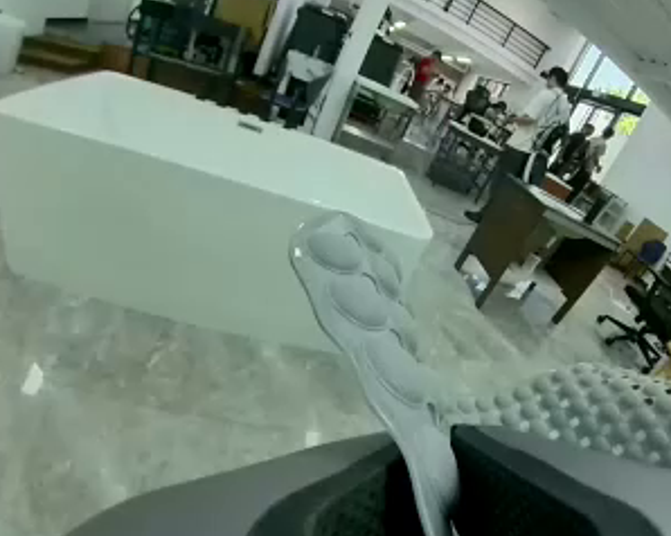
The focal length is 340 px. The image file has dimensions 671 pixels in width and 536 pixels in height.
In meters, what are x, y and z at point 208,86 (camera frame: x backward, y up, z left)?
(-3.279, 1.781, 1.358)

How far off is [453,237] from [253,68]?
9.433ft

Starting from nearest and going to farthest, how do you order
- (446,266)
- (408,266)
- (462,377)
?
(408,266) < (462,377) < (446,266)

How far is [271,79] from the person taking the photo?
362.0 cm

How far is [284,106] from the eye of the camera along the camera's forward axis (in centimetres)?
275.6

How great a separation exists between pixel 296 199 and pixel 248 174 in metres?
0.163

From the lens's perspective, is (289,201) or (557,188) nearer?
(289,201)

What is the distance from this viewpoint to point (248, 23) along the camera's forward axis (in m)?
3.087

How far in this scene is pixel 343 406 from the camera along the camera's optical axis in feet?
3.673

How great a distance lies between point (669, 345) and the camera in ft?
4.394

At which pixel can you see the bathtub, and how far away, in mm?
[192,203], 963 mm

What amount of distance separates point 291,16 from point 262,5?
58.1 cm

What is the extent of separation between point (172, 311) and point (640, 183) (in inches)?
257.95

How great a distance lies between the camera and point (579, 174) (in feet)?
13.981

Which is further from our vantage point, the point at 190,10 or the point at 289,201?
the point at 190,10

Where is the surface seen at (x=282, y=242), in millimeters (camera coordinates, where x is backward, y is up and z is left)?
(-1039, 76, 158)

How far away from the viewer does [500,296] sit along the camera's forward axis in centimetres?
214.3

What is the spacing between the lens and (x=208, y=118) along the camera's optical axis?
1294 millimetres
